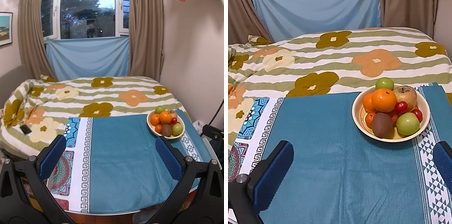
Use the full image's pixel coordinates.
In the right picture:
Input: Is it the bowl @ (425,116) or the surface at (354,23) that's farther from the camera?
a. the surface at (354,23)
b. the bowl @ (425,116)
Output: a.
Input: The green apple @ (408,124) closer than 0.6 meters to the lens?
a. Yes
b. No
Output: a.
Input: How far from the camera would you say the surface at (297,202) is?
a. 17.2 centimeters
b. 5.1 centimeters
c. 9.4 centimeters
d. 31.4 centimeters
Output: d.
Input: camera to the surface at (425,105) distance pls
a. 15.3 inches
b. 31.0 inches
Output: a.
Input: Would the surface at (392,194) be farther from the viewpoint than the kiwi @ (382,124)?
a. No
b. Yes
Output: a.
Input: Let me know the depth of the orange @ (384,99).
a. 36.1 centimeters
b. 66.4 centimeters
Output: a.
